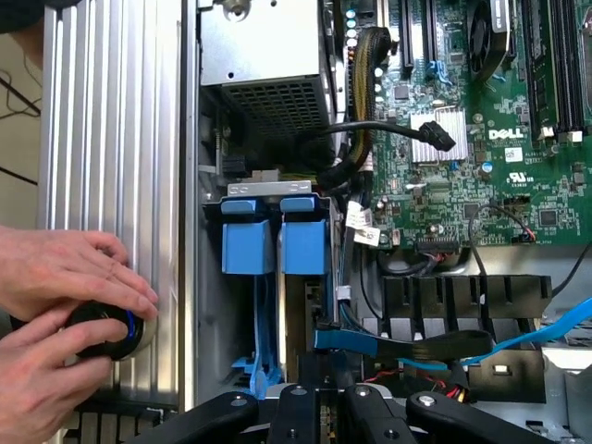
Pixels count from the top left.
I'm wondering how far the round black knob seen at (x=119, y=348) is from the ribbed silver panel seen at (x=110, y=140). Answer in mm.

217 mm

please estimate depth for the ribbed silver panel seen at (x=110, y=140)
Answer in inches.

15.4 in

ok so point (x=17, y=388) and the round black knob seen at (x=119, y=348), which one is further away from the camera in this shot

the round black knob seen at (x=119, y=348)

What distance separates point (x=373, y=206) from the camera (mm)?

314 mm

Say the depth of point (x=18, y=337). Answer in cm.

28.5 cm

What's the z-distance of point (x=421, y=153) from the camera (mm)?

303 mm

